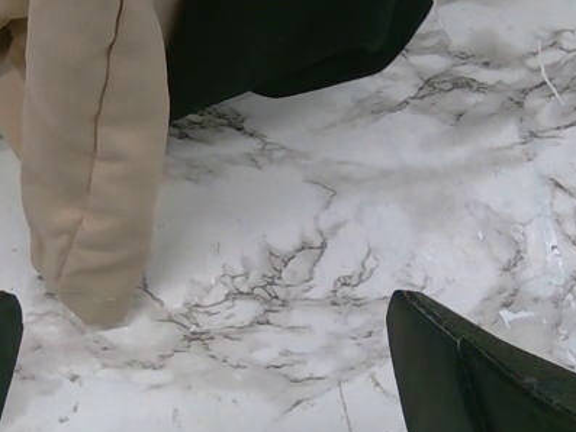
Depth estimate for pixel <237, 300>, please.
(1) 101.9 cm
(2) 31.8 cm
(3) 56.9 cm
2

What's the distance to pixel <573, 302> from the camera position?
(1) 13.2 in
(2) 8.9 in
1

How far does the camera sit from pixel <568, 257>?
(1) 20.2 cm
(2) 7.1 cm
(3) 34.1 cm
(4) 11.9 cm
3

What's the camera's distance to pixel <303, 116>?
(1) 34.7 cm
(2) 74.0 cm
1

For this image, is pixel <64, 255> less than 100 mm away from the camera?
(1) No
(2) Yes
1

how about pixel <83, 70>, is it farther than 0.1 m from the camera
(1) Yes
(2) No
1

